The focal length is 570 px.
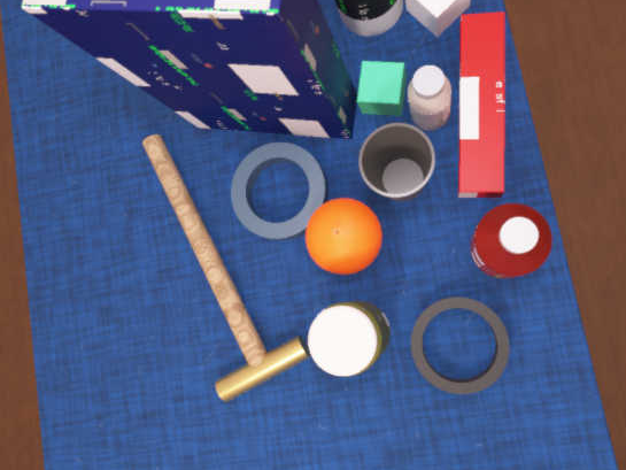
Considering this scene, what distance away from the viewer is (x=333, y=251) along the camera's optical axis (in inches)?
22.72

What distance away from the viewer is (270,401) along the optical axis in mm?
650

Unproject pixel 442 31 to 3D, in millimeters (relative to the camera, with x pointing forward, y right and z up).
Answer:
(645, 149, 233)

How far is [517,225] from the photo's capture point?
47.9 centimetres

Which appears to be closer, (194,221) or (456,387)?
(456,387)

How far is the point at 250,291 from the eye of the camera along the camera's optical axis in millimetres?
668

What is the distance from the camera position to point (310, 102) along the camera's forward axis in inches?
21.20

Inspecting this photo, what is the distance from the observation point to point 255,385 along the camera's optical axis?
0.64 m

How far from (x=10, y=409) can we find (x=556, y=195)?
4.689 ft

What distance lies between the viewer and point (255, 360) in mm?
632

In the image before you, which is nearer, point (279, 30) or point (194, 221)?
point (279, 30)

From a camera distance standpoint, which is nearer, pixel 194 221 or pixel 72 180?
pixel 194 221

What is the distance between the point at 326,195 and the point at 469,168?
160 mm

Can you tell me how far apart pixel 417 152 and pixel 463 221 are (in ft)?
0.31

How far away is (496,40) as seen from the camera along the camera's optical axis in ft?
1.96

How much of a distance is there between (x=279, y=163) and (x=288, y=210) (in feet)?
0.19

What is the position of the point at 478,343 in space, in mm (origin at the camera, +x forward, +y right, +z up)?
(607, 176, -115)
